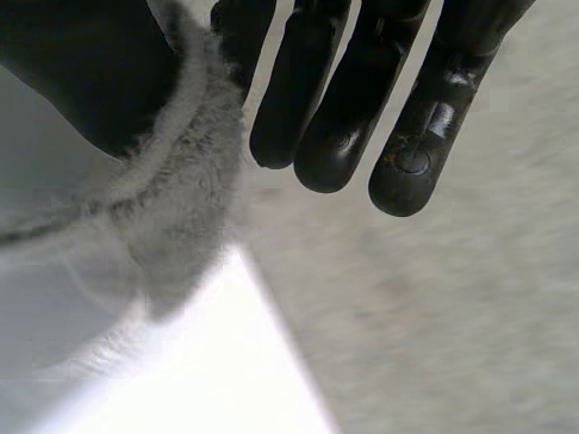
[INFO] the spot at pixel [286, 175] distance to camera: 62.9 cm
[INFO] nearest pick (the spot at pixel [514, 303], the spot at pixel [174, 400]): the spot at pixel [174, 400]
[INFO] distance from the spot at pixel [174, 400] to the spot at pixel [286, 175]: 32.6 cm
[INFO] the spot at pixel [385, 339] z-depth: 61.0 cm
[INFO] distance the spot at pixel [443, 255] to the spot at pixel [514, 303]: 9.4 cm
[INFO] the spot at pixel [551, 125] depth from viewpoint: 54.5 cm
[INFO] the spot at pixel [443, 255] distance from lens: 58.4 cm
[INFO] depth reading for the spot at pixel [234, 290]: 57.3 cm
